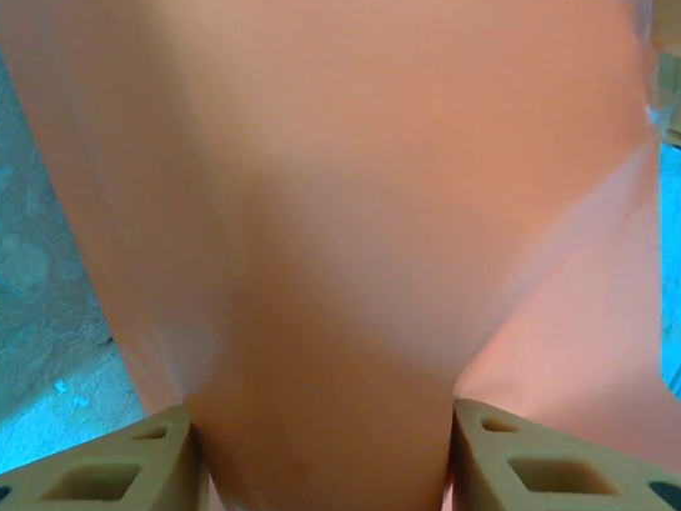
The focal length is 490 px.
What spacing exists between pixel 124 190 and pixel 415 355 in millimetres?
57

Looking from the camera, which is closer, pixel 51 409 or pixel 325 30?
pixel 325 30

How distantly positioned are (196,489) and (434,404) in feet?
0.147

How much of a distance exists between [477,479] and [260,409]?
3.4cm

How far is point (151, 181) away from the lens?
7.4cm

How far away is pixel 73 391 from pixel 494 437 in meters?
0.086

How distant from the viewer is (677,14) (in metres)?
0.118

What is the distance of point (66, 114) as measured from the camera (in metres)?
0.080

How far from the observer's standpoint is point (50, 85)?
0.080 meters

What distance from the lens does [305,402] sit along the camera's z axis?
77mm

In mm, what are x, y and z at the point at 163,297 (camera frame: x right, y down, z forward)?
(-30, 7, 81)

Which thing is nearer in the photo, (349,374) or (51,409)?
(349,374)

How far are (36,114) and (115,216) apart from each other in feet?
0.087

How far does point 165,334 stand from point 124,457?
0.068ft

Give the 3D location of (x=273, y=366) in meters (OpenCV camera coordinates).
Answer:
(-0.011, 0.018, 0.077)

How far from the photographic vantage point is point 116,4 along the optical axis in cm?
6.7

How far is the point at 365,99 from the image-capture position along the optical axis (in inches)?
3.35

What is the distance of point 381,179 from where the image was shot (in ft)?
0.285

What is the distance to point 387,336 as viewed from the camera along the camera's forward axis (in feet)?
0.276

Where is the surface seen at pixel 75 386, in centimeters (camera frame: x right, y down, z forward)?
(-5.8, 2.9, 10.4)
